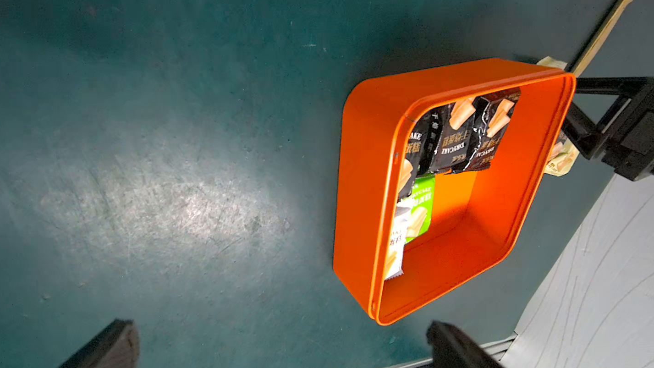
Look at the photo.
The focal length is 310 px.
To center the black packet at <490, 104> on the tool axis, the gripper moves 0.160m to the right and 0.023m up.
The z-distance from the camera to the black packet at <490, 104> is 0.239m.
